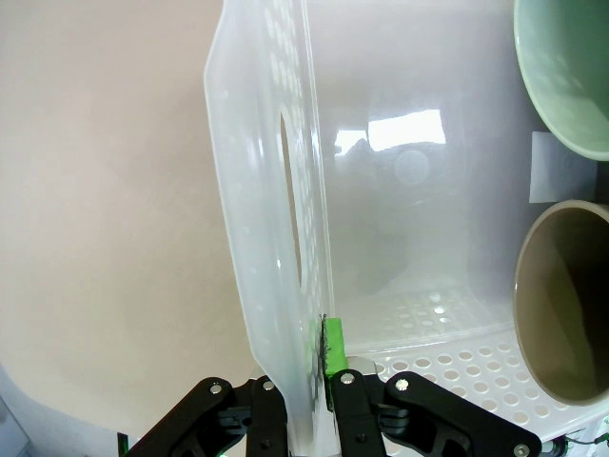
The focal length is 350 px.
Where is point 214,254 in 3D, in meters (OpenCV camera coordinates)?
(-0.051, 0.012, 0.192)

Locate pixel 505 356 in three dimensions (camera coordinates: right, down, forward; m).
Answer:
(0.132, 0.080, 0.189)

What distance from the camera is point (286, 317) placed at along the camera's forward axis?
86 mm

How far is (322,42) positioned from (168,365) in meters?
0.238

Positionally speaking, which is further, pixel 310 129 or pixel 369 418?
pixel 310 129

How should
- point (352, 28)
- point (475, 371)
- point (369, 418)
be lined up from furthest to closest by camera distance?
point (475, 371)
point (352, 28)
point (369, 418)

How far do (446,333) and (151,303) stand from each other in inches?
7.85

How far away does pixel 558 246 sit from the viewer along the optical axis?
15.7 centimetres

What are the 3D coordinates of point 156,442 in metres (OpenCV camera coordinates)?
(-0.040, 0.056, 0.075)

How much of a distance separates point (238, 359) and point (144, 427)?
163mm

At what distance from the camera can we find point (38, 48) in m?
0.157

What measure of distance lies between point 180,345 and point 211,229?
0.094m

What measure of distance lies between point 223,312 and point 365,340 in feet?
0.308

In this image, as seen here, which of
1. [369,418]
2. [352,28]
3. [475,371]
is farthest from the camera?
[475,371]

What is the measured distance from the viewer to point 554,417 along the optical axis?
140mm

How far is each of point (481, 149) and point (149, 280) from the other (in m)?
0.218

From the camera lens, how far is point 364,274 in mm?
206

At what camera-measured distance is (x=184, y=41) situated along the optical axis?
151 mm

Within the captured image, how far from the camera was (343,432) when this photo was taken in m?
0.077

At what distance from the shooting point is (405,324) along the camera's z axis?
0.213m

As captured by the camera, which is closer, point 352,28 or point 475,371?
point 352,28

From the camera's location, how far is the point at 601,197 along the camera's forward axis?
0.563ft

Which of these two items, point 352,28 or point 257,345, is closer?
point 257,345
